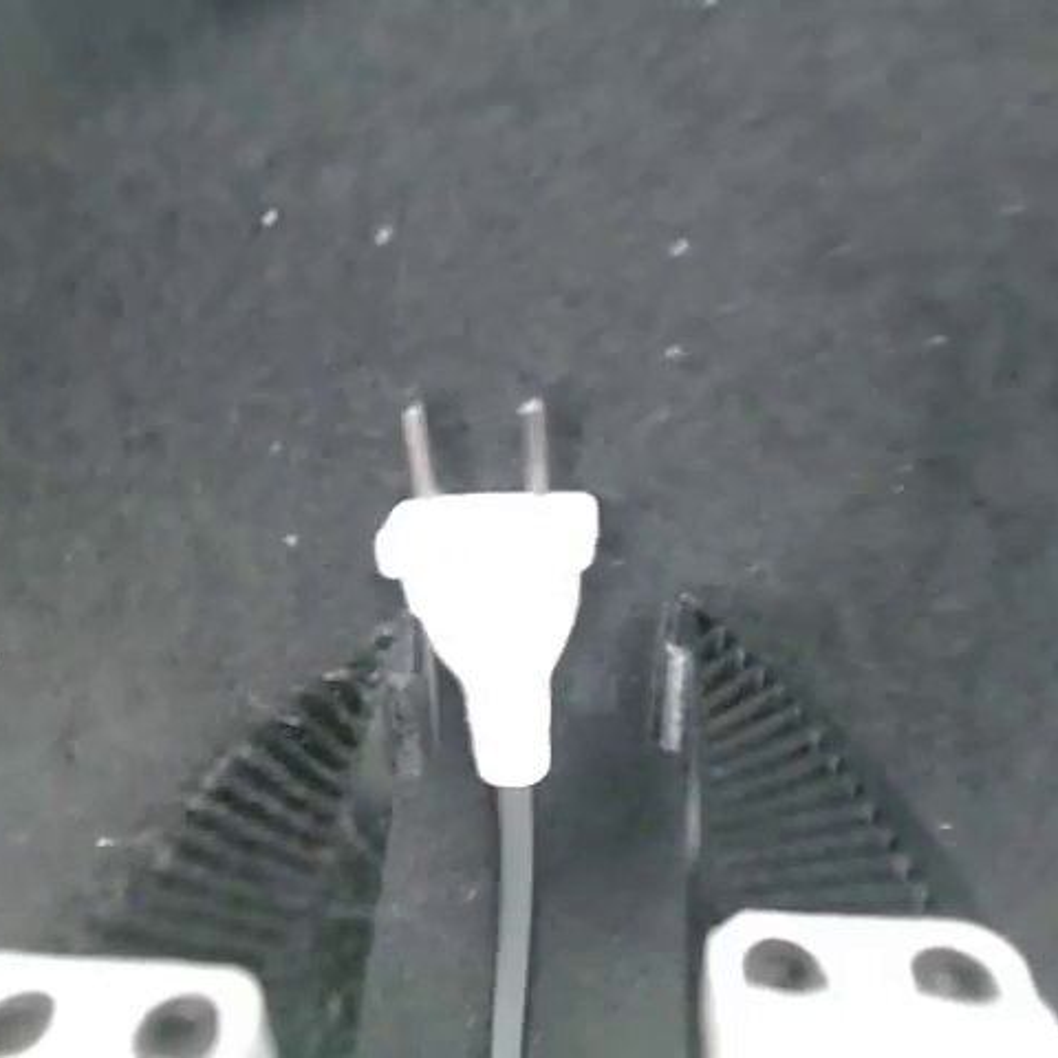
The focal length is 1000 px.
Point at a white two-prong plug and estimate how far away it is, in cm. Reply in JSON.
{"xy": [486, 563], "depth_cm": 10.9}
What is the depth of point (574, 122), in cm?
10.6
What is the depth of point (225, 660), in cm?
12.5
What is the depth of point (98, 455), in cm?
11.4
